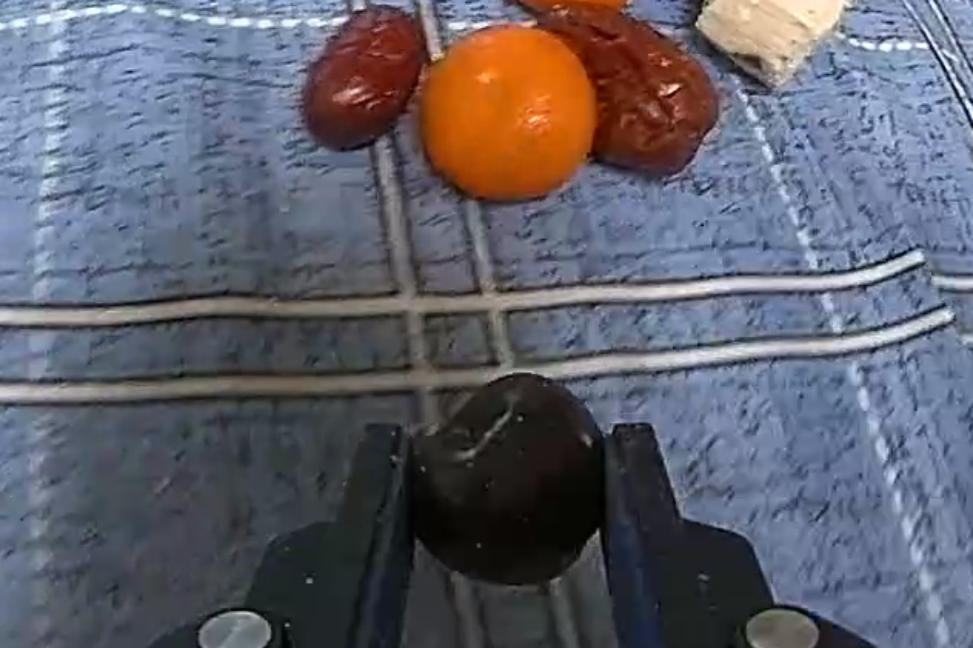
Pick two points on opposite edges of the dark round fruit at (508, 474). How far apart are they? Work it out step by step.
Actual size ≈ 2.6 cm
Edges: (504, 378), (513, 587)
Size in pixels = √((513 − 504)² + (587 − 378)²) = 209 px
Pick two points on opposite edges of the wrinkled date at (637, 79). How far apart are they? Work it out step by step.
Actual size ≈ 3.7 cm
Edges: (609, 7), (675, 173)
Size in pixels = √((675 − 609)² + (173 − 7)²) = 179 px
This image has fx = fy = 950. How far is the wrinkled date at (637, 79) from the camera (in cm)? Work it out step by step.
Distance from the camera = focal length × actual size / size in pixels = 950 × 3.7 / 179 = 19.6 cm
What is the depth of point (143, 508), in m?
0.141
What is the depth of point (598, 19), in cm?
19.3
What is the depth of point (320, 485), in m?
0.150
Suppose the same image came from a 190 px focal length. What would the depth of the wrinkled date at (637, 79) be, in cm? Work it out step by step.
Distance from the camera = focal length × actual size / size in pixels = 190 × 3.7 / 179 = 3.9 cm
